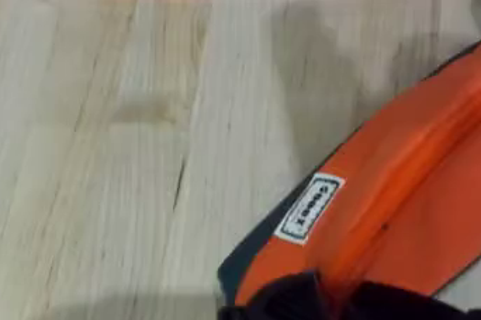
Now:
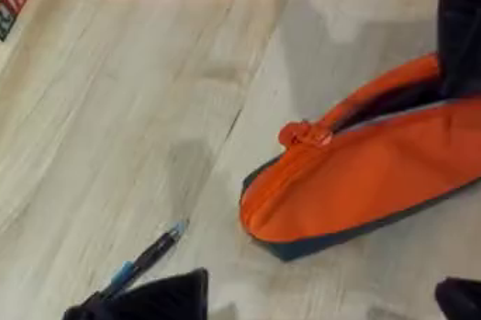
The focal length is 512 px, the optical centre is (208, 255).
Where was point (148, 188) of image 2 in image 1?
[72, 309]
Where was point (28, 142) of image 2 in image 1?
out of view
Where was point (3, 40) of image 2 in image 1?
out of view
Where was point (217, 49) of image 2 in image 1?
[127, 77]
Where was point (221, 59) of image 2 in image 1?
[137, 91]
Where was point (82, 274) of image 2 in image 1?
out of view
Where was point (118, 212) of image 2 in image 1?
out of view
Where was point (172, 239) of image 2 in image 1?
out of view
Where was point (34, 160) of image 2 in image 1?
out of view
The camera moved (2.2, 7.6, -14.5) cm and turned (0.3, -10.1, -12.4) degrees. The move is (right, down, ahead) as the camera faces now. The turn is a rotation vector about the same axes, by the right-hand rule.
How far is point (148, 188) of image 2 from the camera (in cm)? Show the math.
Match in image 1: (72, 309)
Lens distortion: small
Without the rotation = (72, 309) rotated by (-0.3, 10.1, 12.4) degrees = (156, 290)
Shift in y = 290 - 188 = 102 px
Pixels from centre = 290 - 255 = 35 px
Depth = (focal length · move down - pixels from centre · move ahead) / shift = (512 · 7.6 - 35 · (-14.5)) / 102 = (3891.2 - (-507.5)) / 102 = 4398.7 / 102 = 43.1 cm
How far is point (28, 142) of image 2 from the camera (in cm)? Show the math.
Match in image 1: out of view, so can't triangulate
Estimated depth ≈ 45.9 cm
